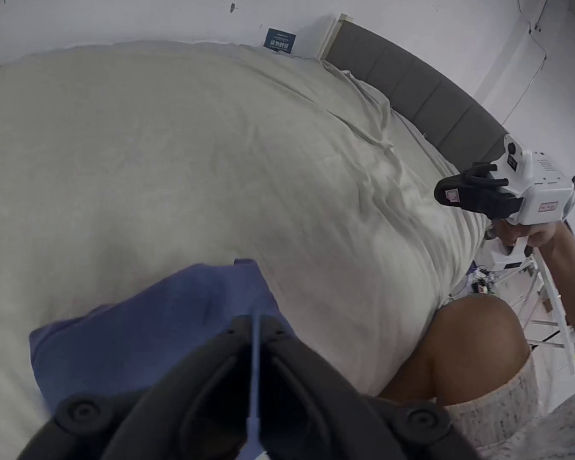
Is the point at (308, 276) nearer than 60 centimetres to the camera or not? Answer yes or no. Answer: yes
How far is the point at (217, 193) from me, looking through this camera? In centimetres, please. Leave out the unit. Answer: 30.4
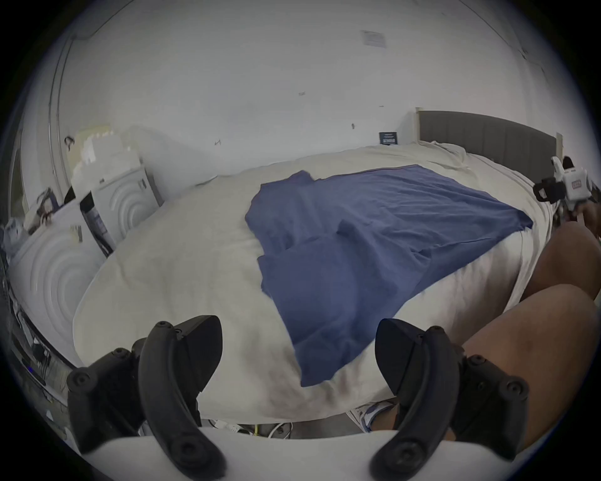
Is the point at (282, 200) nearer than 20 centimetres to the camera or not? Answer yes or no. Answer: no
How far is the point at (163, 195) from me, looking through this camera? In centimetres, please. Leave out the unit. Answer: 113.9
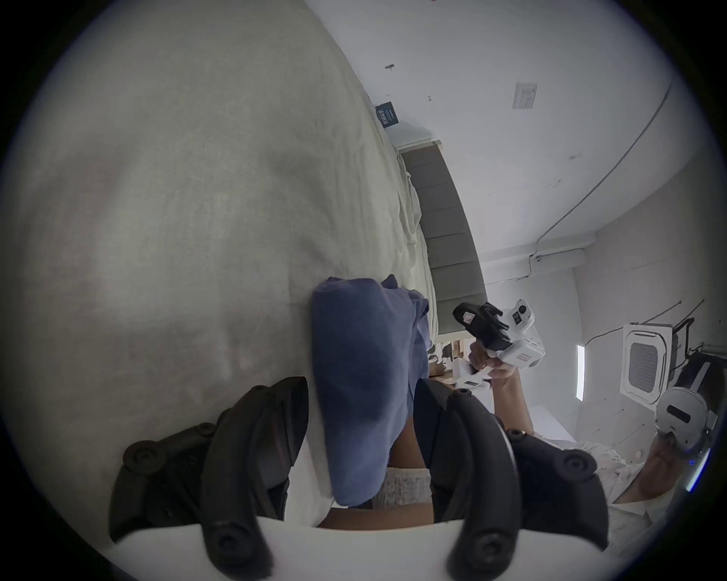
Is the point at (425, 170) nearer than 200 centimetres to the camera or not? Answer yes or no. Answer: yes
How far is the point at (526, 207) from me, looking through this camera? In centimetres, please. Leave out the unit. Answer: 220.1
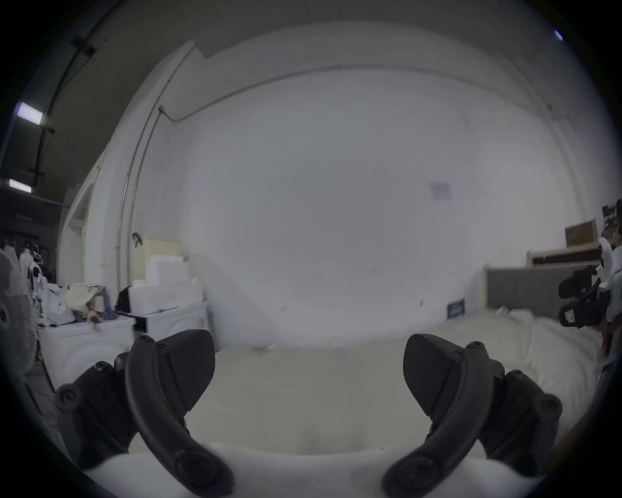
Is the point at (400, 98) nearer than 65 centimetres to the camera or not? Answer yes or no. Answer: no
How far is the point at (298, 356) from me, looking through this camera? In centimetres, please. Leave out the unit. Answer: 94.5
